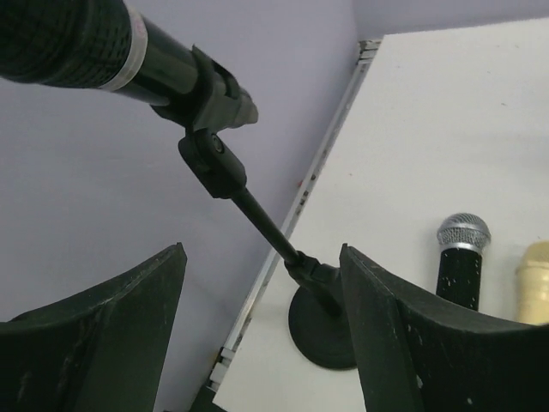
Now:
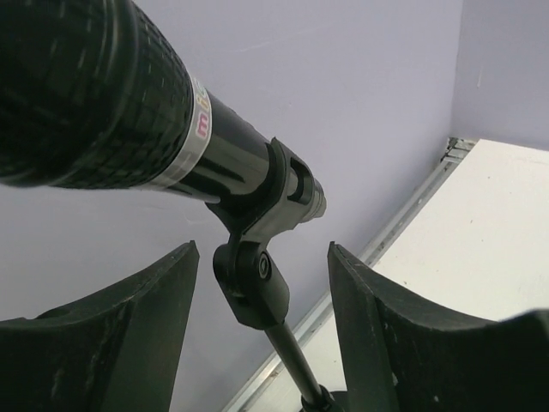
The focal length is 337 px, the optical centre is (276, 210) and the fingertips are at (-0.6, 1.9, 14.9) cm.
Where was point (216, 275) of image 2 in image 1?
[184, 158]
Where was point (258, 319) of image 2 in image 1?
[224, 186]
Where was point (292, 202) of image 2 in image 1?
[223, 97]
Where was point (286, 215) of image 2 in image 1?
[223, 109]
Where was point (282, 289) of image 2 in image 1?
[240, 164]
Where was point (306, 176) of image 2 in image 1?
[229, 77]
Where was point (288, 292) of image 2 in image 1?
[245, 168]
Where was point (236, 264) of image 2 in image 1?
[196, 146]
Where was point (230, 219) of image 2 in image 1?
[180, 117]
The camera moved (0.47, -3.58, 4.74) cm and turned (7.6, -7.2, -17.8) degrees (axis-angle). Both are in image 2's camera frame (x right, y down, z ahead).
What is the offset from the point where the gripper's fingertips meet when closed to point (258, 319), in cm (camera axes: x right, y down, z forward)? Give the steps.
In image 1: (224, 186)
Lens distortion: small
Without the rotation = (224, 186) rotated by (-7.6, 7.2, 17.8) degrees = (269, 222)
Parallax in y = 222 - 319 = -97 px
Pixels from centre = 222 - 210 = 12 px
Depth = (focal length × move down - pixels from centre × move ahead) / parallax = (337 × (-3.58) - 12 × 4.74) / (-97) = (-1206.46 - 56.88) / (-97) = -1263.34 / (-97) = 13.0 cm
Right of the camera = (x - centre x) × depth / focal length = (258 - 276) × 13.0 / 337 = -0.7 cm
Down from the camera = (y - centre y) × depth / focal length = (319 - 210) × 13.0 / 337 = 4.2 cm
From the fingertips = (right, down, depth) - fingertips = (-0.7, 4.2, 13.0) - (-0.6, 1.9, 14.9) = (-0.1, 2.3, -1.9) cm
Between the fingers? maybe
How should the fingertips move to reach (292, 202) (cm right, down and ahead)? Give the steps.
In image 1: (223, 97)
Lens distortion: small
Without the rotation = (223, 97) rotated by (-7.6, 7.2, 17.8) degrees = (295, 141)
Parallax in y = 141 - 202 = -61 px
Pixels from centre = 141 - 210 = -69 px
Depth = (focal length × move down - pixels from centre × move ahead) / parallax = (337 × (-3.58) - (-69) × 4.74) / (-61) = (-1206.46 - (-327.06)) / (-61) = -879.4 / (-61) = 14.4 cm
Right of the camera = (x - centre x) × depth / focal length = (292 - 276) × 14.4 / 337 = 0.7 cm
Down from the camera = (y - centre y) × depth / focal length = (202 - 210) × 14.4 / 337 = -0.3 cm
From the fingertips = (right, down, depth) - fingertips = (0.7, -0.3, 14.4) - (-0.6, 1.9, 14.9) = (1.3, -2.2, -0.5) cm
Between the fingers? maybe
